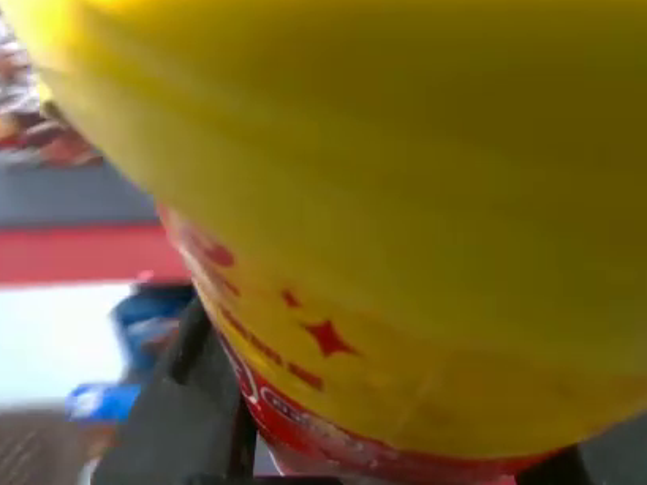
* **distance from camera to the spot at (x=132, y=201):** 35.8 centimetres.
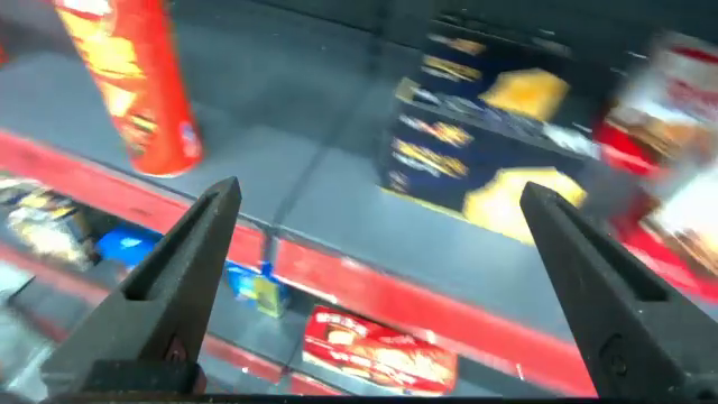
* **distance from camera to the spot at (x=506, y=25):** 41.0 centimetres.
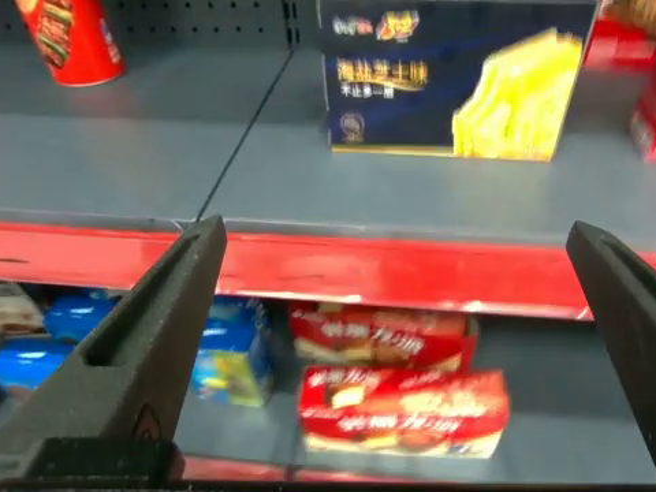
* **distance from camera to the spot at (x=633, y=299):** 8.7 centimetres.
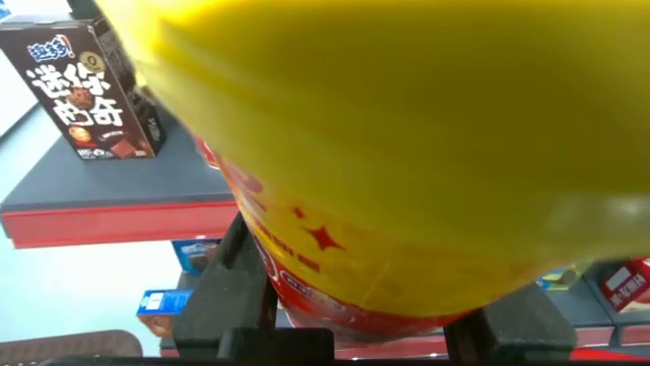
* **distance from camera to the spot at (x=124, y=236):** 36.0 centimetres.
